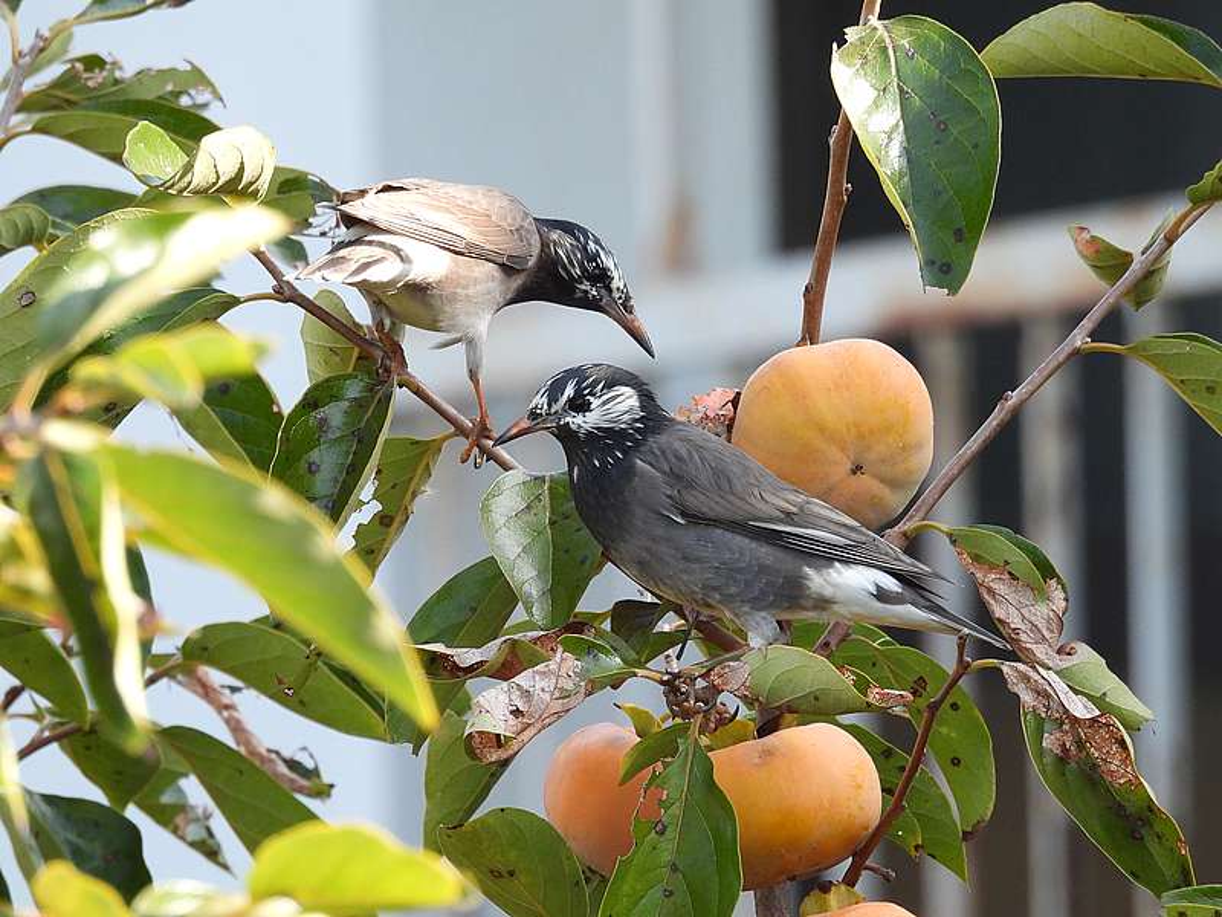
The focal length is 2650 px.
The depth at the thin branch @ <1042, 375> is 42.9in.
Looking at point <440, 297> and point <827, 595>, the one further back is point <440, 297>.
Along the camera's viewing axis, point <576, 777> is 42.1in out.
